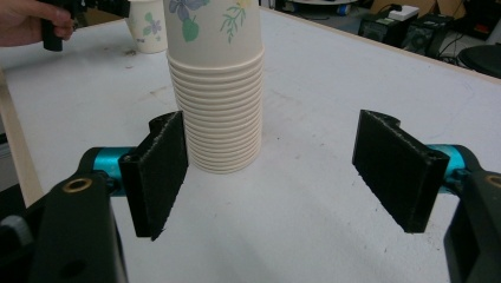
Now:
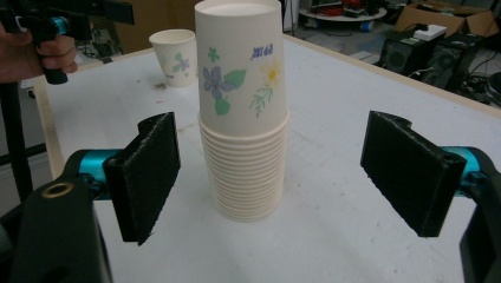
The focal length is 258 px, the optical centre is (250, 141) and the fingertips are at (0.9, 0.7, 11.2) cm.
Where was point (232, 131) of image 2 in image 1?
[202, 60]
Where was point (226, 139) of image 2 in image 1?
[196, 71]
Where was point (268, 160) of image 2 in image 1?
[244, 98]
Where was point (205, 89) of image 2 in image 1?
[170, 10]
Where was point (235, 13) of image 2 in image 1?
out of view
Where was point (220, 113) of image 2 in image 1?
[188, 39]
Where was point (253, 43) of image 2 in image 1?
out of view
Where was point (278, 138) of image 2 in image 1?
[254, 72]
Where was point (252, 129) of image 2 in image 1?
[224, 57]
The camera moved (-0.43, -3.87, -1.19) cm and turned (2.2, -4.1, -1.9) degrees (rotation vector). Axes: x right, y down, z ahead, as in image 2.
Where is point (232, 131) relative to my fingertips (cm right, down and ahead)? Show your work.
In image 1: (202, 60)
Lens distortion: small
Without the rotation = (202, 60) rotated by (-2.2, 4.1, 1.9) degrees = (224, 70)
Parallax in y = 70 - 131 = -61 px
Pixels from centre = 70 - 141 = -71 px
Depth = (focal length * move down - pixels from centre * move ahead) / parallax = (258 * (-3.87) - (-71) * (-1.19)) / (-61) = (-998.46 - 84.49) / (-61) = -1082.95 / (-61) = 17.8 cm
Right of the camera = (x - centre x) * depth / focal length = (232 - 250) * 17.8 / 258 = -1.2 cm
Down from the camera = (y - centre y) * depth / focal length = (131 - 141) * 17.8 / 258 = -0.7 cm
From the fingertips = (right, down, depth) - fingertips = (-1.2, -0.7, 17.8) - (0.9, 0.7, 11.2) = (-2.1, -1.4, 6.6) cm
If I closed now, would that point be between the fingertips? no
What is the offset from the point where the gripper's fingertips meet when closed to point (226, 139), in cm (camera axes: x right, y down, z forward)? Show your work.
In image 1: (196, 71)
Lens distortion: small
Without the rotation = (196, 71) rotated by (-2.2, 4.1, 1.9) degrees = (218, 81)
Parallax in y = 81 - 139 = -58 px
Pixels from centre = 81 - 141 = -60 px
Depth = (focal length * move down - pixels from centre * move ahead) / parallax = (258 * (-3.87) - (-60) * (-1.19)) / (-58) = (-998.46 - 71.4) / (-58) = -1069.86 / (-58) = 18.4 cm
Right of the camera = (x - centre x) * depth / focal length = (226 - 250) * 18.4 / 258 = -1.7 cm
Down from the camera = (y - centre y) * depth / focal length = (139 - 141) * 18.4 / 258 = -0.1 cm
From the fingertips = (right, down, depth) - fingertips = (-1.7, -0.1, 18.4) - (0.9, 0.7, 11.2) = (-2.6, -0.8, 7.2) cm
If I closed now, would that point be between the fingertips? no
